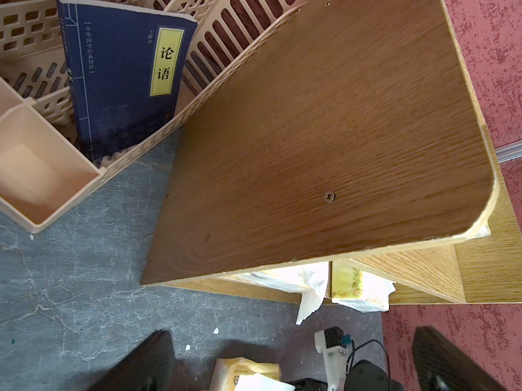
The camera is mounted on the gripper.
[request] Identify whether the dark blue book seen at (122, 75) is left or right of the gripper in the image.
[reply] Left.
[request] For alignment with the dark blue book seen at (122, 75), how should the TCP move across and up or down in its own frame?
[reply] Left: 7.8 inches / up: 2.9 inches.
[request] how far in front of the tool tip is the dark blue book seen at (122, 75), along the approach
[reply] 10.2 inches.
